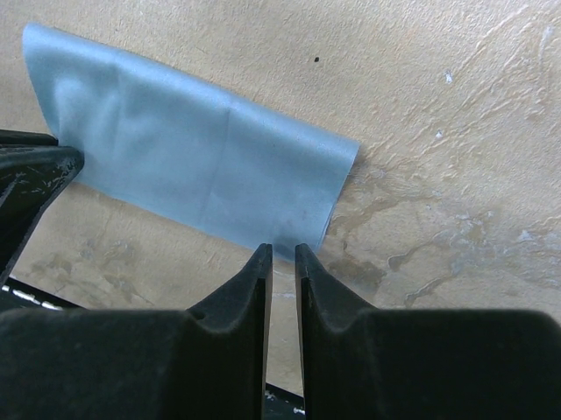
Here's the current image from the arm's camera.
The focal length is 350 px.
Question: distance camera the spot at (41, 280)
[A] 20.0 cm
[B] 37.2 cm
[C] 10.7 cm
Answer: A

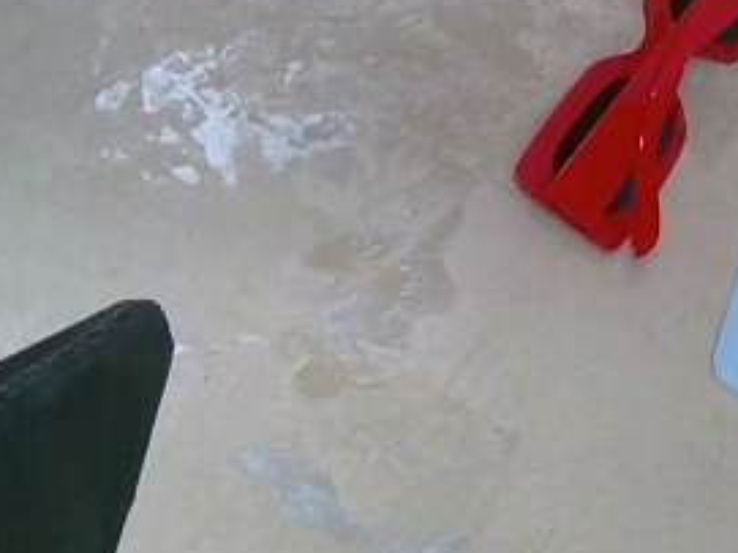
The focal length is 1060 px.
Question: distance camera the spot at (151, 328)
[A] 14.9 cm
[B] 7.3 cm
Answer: A

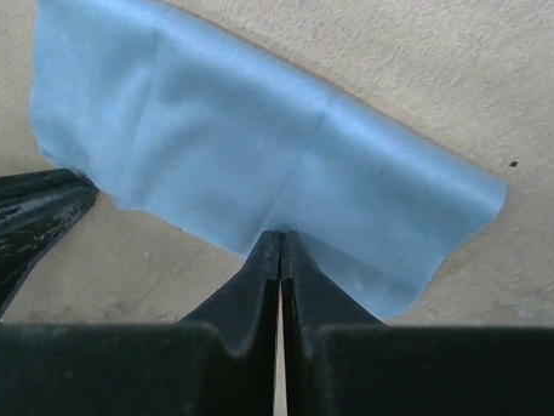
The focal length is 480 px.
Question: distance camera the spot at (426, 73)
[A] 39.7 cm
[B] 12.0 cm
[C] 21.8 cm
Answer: B

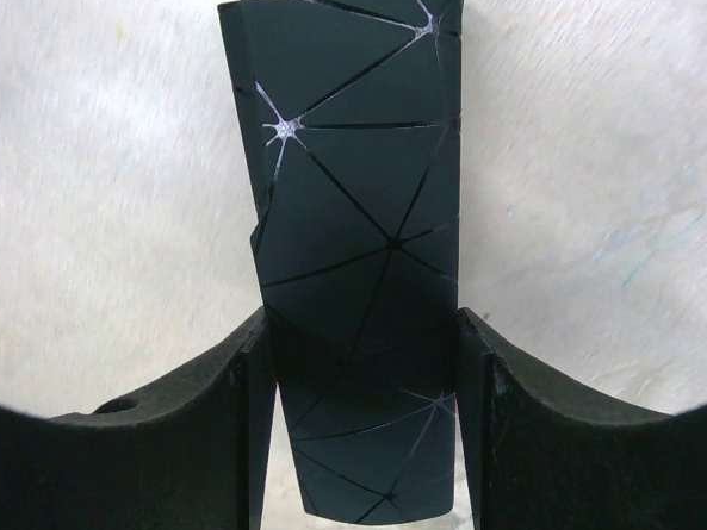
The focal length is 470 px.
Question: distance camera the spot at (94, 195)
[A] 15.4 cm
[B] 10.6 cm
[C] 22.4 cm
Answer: A

